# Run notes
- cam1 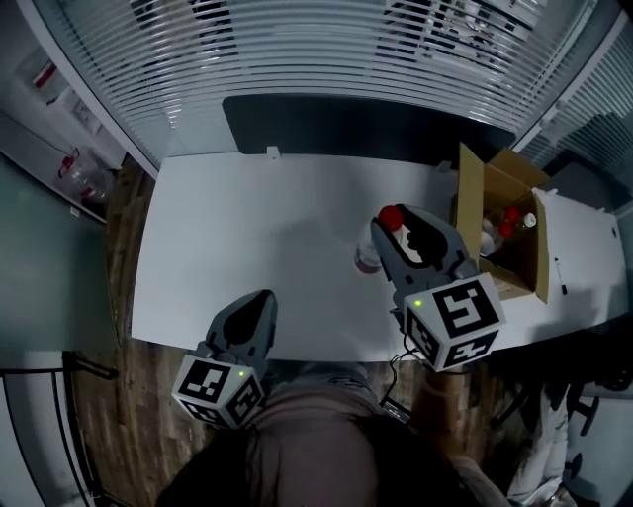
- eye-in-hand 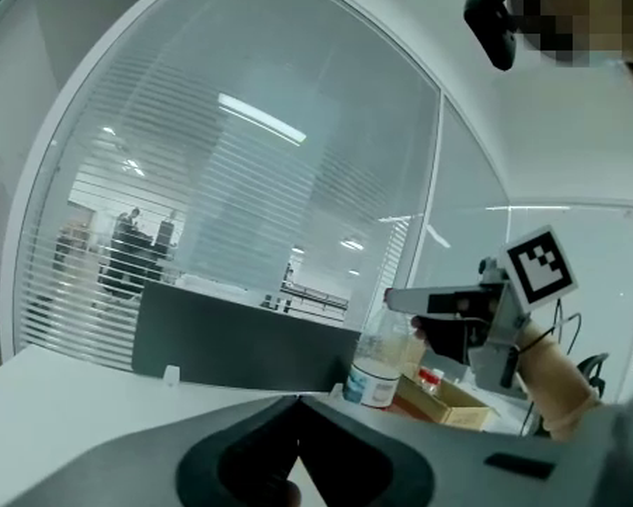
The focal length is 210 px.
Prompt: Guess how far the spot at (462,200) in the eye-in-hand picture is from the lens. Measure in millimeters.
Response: Its depth is about 1110mm.

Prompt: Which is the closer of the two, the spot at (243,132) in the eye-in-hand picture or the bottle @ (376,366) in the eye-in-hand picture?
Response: That's the bottle @ (376,366) in the eye-in-hand picture.

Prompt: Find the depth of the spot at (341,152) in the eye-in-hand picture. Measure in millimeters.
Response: 713mm, roughly.

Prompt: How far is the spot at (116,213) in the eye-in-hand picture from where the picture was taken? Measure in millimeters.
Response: 394mm, roughly.

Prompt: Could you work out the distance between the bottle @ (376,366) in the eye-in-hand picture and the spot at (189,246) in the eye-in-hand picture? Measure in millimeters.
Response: approx 513mm

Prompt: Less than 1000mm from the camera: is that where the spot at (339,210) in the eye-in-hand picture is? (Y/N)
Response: Y.

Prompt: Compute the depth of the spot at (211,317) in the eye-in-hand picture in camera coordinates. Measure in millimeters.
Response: The camera is 457mm from the spot at (211,317) in the eye-in-hand picture.

